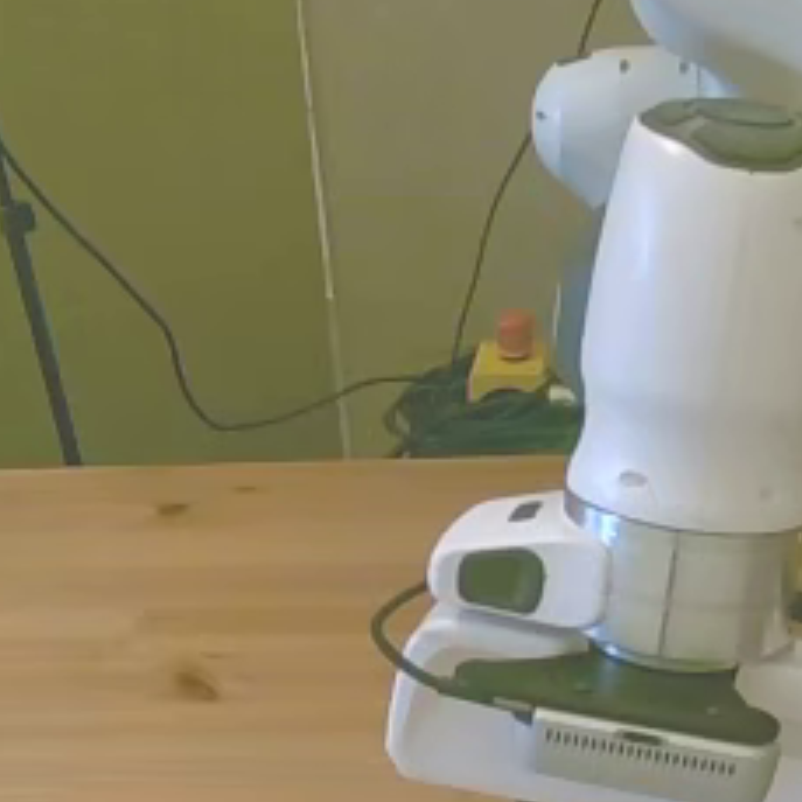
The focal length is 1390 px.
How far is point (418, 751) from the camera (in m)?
0.53
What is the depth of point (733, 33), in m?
0.64
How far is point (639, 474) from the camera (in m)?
0.46
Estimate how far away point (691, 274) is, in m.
0.43
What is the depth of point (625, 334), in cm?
44.6
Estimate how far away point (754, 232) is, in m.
0.42
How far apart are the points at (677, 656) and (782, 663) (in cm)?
3.8
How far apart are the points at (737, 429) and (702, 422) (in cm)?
1.2
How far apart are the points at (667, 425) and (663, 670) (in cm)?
8.8
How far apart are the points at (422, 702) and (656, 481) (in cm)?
13.1
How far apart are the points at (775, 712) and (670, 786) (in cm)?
4.8
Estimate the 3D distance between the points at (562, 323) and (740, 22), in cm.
21.6
